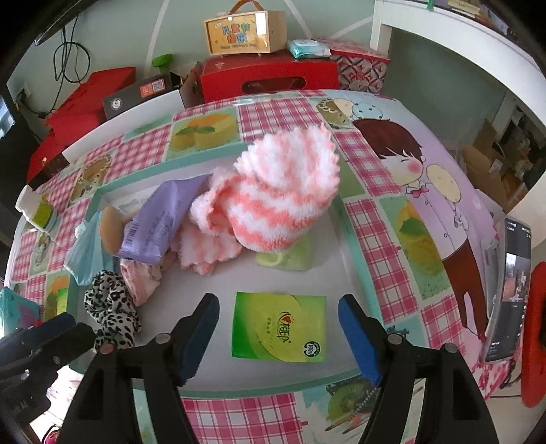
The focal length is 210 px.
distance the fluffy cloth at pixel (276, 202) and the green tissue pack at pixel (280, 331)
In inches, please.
3.3 in

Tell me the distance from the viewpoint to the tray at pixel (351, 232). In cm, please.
15.7 cm

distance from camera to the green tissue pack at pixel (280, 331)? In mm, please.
128 mm

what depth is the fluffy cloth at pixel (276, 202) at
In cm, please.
12.6 cm

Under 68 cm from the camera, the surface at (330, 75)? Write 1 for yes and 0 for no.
1

